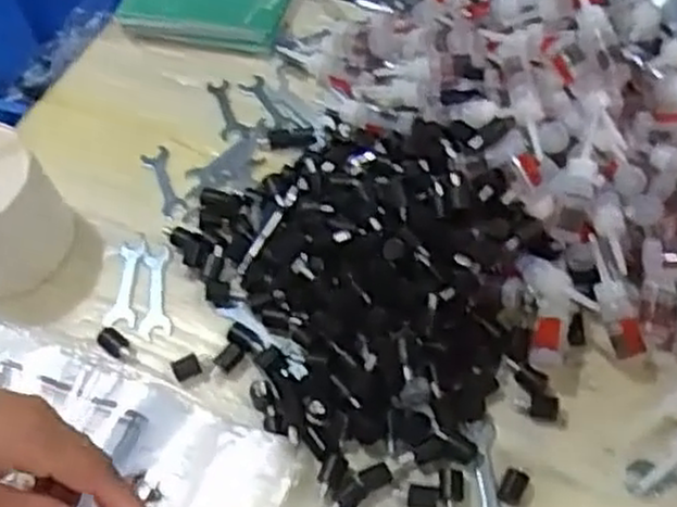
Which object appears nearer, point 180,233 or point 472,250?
point 472,250

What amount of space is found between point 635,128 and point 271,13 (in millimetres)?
412

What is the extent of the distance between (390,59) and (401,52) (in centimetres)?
1.4

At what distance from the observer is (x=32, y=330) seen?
75.5cm

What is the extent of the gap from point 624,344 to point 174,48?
23.33 inches

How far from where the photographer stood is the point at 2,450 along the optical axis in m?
0.37

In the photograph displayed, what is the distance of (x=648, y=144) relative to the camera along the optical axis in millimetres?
737

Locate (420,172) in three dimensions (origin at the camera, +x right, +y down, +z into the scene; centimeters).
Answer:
(7.3, -7.3, 73.9)

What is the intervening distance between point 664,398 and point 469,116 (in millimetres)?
291

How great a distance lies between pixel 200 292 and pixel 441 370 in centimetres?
23.2

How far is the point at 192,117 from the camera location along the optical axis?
89.8 centimetres

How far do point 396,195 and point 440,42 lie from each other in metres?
0.20

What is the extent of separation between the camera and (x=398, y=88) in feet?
2.80

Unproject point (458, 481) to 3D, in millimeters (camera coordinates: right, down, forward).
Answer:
(93, 177, 638)

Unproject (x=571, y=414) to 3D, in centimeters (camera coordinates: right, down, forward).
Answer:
(18.9, 13.0, 66.9)

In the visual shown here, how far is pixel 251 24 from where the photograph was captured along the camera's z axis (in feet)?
3.00

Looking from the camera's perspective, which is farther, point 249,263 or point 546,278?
point 249,263

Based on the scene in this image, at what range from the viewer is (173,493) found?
2.108 feet

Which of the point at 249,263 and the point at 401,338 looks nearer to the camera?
the point at 401,338

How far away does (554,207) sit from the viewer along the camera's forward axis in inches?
27.80

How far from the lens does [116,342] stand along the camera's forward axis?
72.9cm
